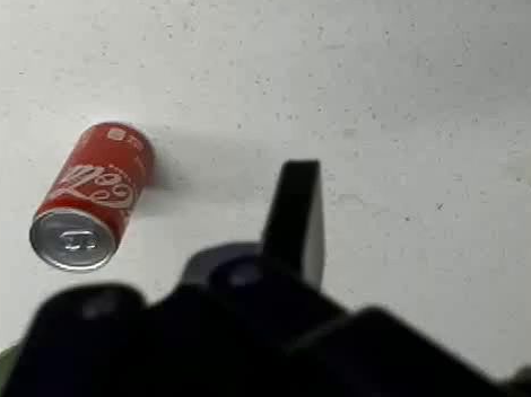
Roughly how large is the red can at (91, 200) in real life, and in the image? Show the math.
Actual span ≈ 11.0 cm
Endpoints: (58, 266), (129, 125)
Apparent span = √((129 − 58)² + (266 − 125)²) = 158 px
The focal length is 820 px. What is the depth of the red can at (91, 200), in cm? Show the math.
Depth = focal length × actual span ÷ apparent span = 820 × 11.0 ÷ 158 = 57.1 cm
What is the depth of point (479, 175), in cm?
63.1
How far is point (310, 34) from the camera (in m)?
0.571
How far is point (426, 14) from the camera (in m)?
0.563
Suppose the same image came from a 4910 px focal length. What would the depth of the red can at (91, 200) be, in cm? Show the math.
Depth = focal length × actual span ÷ apparent span = 4910 × 11.0 ÷ 158 = 341.8 cm
